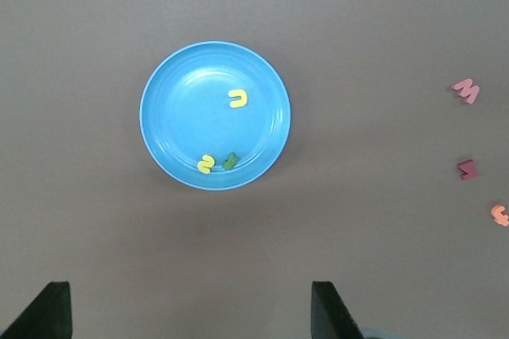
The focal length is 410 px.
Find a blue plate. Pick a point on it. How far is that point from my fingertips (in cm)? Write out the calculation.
Where the fingertips would meet: pixel (192, 290), depth ~ 16.4 cm
Blue plate: pixel (192, 121), depth ~ 55.7 cm
Forward = object depth - fingertip depth = 55.7 - 16.4 = 39.3 cm
Right of the fingertips ~ -2.5 cm
Down from the fingertips ~ -8.2 cm
Total distance = sqrt(forward**2 + right**2 + down**2) = sqrt(39.3**2 + (-2.5)**2 + (-8.2)**2) = 40.2 cm
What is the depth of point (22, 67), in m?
0.55
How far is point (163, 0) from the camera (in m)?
0.54
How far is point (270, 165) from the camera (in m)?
0.54
